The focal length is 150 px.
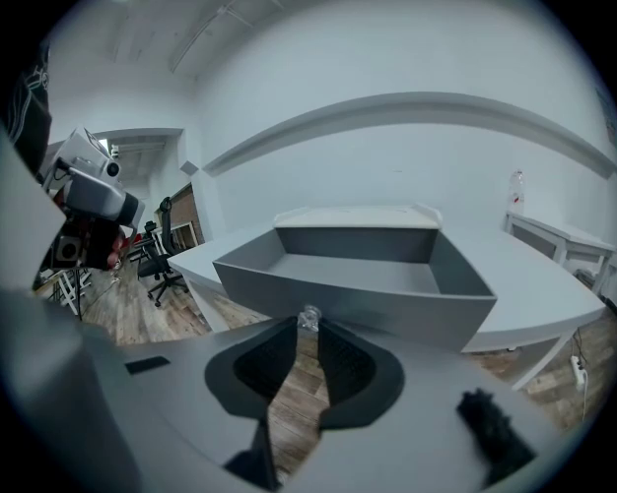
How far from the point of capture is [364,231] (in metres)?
0.18

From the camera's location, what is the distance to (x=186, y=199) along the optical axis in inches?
86.05

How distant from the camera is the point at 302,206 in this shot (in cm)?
129.1

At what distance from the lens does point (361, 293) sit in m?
0.10

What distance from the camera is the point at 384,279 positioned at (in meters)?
0.17

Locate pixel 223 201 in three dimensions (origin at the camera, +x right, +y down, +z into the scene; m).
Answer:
(-1.104, -0.584, 1.727)

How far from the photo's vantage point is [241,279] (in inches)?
5.32

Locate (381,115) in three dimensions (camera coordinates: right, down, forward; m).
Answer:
(0.510, -0.906, 0.762)

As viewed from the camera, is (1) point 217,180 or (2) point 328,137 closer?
(2) point 328,137

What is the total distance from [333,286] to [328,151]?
3.941 feet

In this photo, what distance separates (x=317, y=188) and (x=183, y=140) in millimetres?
1874

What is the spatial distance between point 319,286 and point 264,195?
1.50 m

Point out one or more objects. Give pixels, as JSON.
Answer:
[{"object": "small clear knob", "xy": [309, 318]}]

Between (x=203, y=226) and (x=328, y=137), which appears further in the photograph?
(x=203, y=226)

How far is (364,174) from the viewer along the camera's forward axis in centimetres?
98.0

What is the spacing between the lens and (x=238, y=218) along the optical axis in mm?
1717

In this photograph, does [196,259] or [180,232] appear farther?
[180,232]

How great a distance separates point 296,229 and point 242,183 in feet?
5.21
